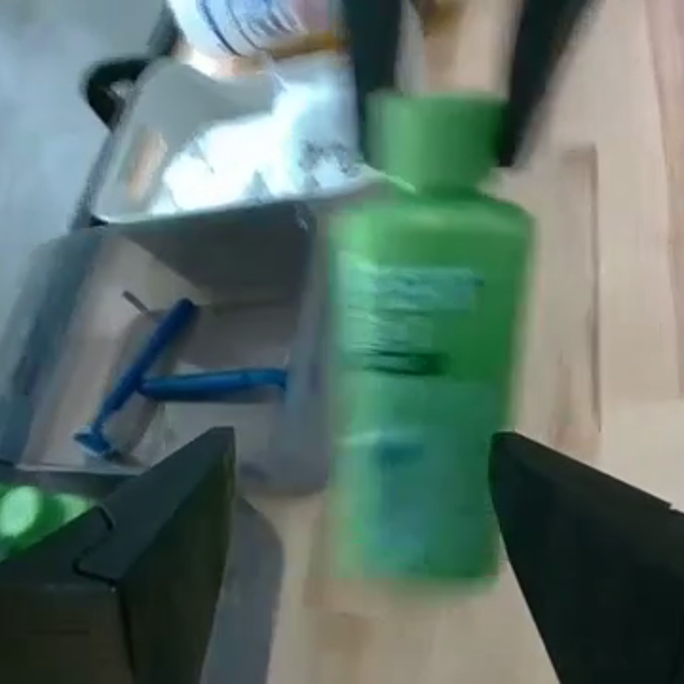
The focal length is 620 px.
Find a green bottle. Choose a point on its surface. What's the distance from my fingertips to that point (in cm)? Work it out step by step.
Where the fingertips would meet: at (364, 456), depth ≈ 11.0 cm
Green bottle: at (430, 244), depth ≈ 10.1 cm
Forward = object depth - fingertip depth = 10.1 - 11.0 = -0.9 cm
Right of the fingertips ≈ 1.0 cm
Down from the fingertips ≈ -3.6 cm
Straight-line distance = √(forward² + right² + down²) = √((-0.9)² + 1.0² + (-3.6)²) = 3.8 cm
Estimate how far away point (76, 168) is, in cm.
214.9
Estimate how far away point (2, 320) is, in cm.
192.5
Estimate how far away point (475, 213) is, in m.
0.101
